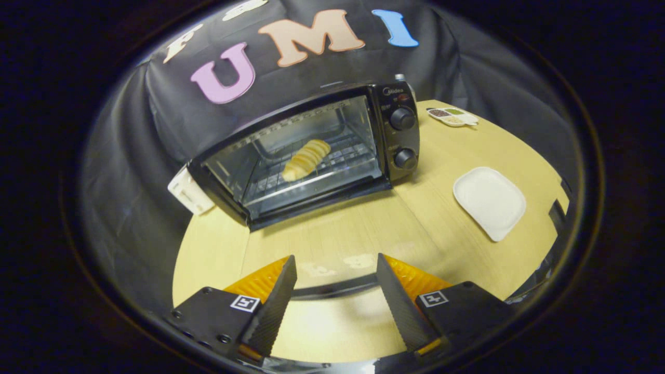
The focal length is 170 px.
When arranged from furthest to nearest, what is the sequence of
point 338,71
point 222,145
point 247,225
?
point 338,71 → point 247,225 → point 222,145

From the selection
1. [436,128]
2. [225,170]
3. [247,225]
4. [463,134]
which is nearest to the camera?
[225,170]

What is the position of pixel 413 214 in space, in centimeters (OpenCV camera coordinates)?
(12.1, 3.7, 24.5)

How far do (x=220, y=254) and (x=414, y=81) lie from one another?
39.62 inches

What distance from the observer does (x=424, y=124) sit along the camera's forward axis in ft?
1.465

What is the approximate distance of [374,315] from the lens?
15.1cm

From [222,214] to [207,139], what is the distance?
51.6 centimetres

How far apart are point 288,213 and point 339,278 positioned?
0.152 m

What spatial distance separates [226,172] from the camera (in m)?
0.247

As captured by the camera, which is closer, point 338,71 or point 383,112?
point 383,112

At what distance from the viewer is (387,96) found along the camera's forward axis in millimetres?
177

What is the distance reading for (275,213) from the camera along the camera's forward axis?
0.286 metres

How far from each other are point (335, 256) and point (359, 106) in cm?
25.4

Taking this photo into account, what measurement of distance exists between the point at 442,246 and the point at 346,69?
72.5 centimetres

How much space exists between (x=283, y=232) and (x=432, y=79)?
3.067 ft

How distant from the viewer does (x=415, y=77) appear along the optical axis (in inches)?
20.89

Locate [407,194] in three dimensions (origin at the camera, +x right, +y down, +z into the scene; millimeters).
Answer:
(123, 2, 278)

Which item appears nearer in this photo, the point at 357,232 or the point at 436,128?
the point at 357,232

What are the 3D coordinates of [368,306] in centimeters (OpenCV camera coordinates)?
(3.9, 16.0, 16.4)

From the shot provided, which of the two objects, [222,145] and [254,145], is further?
[254,145]

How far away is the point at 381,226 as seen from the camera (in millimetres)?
248

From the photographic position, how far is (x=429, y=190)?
26.7cm

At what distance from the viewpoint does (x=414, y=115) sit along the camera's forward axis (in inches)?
7.78
